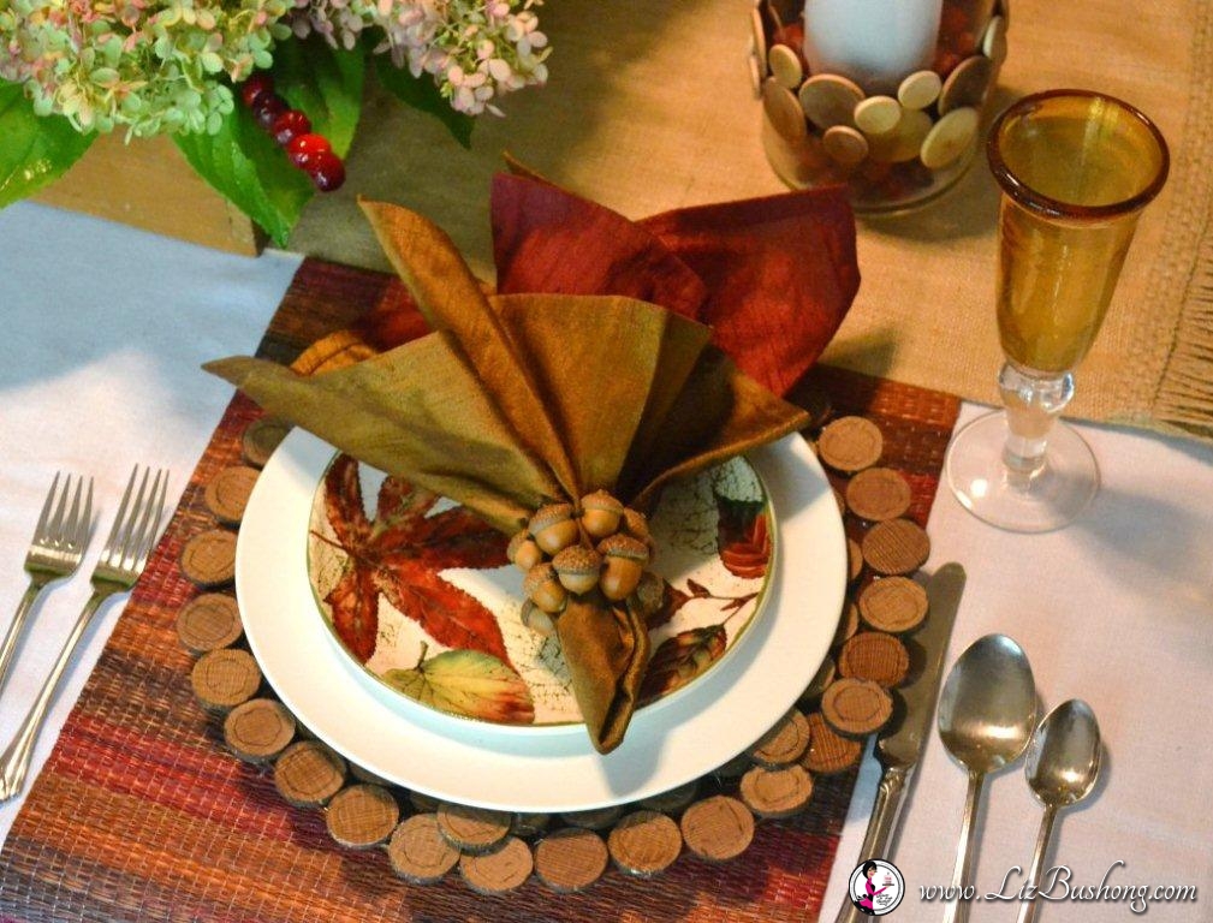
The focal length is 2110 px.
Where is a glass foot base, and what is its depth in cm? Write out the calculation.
Pixel: (1016, 489)
Endpoints: (944, 464), (1096, 490)
Size in the image = sqrt((1096 - 944)^2 + (490 - 464)^2) = 154 px
Actual size: about 7.2 cm
Depth = focal length * actual size / size in the image = 2110 * 7.2 / 154 = 98.6 cm
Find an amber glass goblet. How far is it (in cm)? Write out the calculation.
Pixel: (1052, 293)
Endpoints: (1012, 526), (1088, 94)
Size in the image = sqrt((1088 - 1012)^2 + (526 - 94)^2) = 439 px
Actual size: about 18.5 cm
Depth = focal length * actual size / size in the image = 2110 * 18.5 / 439 = 88.9 cm
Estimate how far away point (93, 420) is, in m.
1.03
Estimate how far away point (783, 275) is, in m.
0.99
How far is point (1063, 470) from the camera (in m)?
0.99
